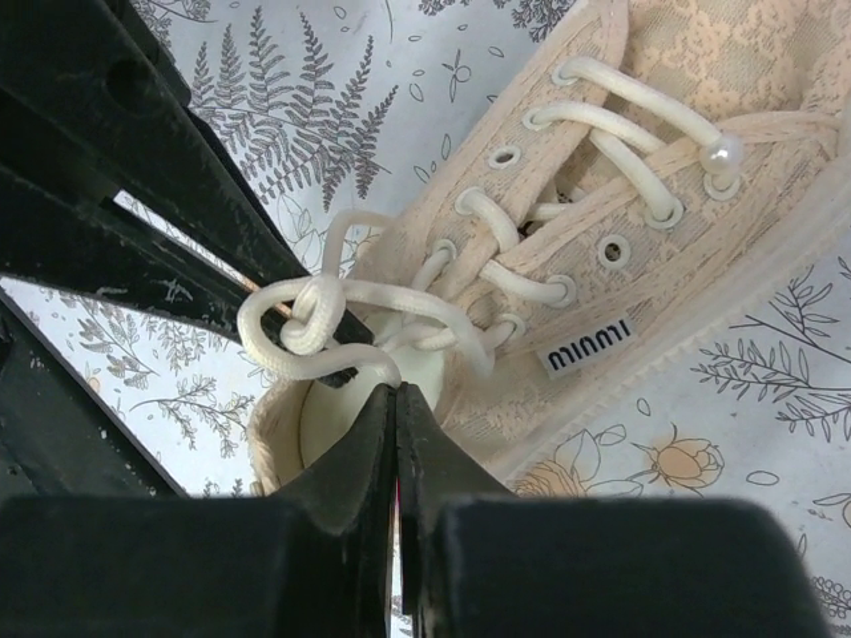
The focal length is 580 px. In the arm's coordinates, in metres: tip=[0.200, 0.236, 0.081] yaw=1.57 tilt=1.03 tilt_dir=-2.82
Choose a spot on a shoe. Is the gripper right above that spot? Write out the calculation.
Shoe: at (702, 126)
Spot straight below the gripper: (496, 387)
Error right in the picture: about 0.074 m
Error up in the picture: about 0.063 m
Picture right, in the arm's axes = (cos(yaw), sin(yaw)) = (cos(1.57), sin(1.57)) = (0.001, 1.000)
Picture up, in the arm's axes = (-sin(yaw), cos(yaw)) = (-1.000, 0.001)
Move = error right * picture right + error up * picture up = 0.074 * (0.001, 1.000) + 0.063 * (-1.000, 0.001) = (-0.063, 0.074) m
Target = tip + move = (0.200, 0.236) + (-0.063, 0.074) = (0.137, 0.310) m
Length of the move = sqrt((-0.063)^2 + 0.074^2) = 0.097 m
Lined up (within 0.02 m)? 0.097 >= 0.02, so no
